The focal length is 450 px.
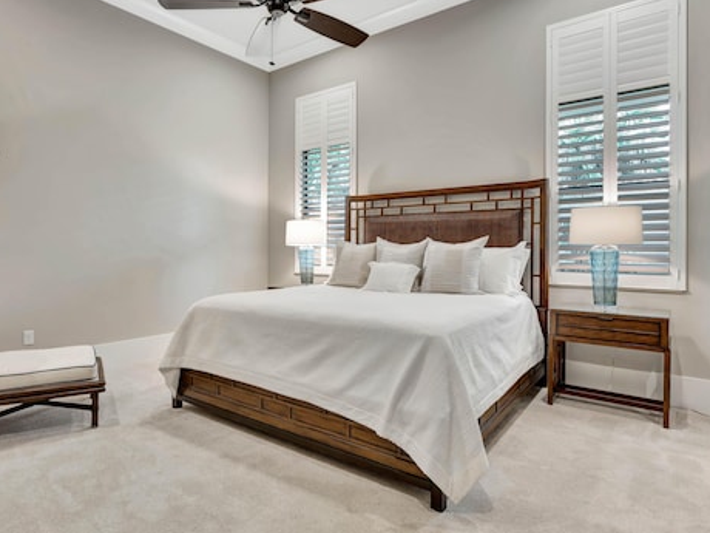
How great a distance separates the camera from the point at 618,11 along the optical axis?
355 centimetres

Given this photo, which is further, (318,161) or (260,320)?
(318,161)

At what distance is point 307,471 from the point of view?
2.35 m

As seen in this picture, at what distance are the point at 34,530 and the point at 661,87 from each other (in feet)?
14.9

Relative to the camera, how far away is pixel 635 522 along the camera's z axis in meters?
1.98

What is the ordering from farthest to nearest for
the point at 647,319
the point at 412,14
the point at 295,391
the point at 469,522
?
the point at 412,14
the point at 647,319
the point at 295,391
the point at 469,522

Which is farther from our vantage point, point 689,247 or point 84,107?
point 84,107

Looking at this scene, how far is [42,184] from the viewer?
3.71 m

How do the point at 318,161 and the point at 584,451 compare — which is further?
the point at 318,161

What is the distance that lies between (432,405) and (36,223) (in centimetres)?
359

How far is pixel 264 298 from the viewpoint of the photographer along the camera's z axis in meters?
3.08

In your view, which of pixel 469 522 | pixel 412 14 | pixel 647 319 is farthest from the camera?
pixel 412 14

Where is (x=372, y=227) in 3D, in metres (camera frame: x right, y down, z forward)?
(0.18, -0.41, 4.82)

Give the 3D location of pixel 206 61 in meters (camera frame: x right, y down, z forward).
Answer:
(-1.70, -2.33, 4.99)

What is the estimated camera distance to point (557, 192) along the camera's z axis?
3821mm

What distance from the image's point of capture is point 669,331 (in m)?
3.18

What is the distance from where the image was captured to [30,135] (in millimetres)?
3613

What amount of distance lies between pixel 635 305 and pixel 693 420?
83 cm

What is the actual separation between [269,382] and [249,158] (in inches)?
145

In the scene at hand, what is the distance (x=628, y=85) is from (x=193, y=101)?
4113mm

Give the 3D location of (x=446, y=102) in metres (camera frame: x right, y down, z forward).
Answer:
(0.89, -1.60, 4.44)

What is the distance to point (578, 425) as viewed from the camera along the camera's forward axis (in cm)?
303

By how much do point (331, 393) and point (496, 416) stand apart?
1007 millimetres
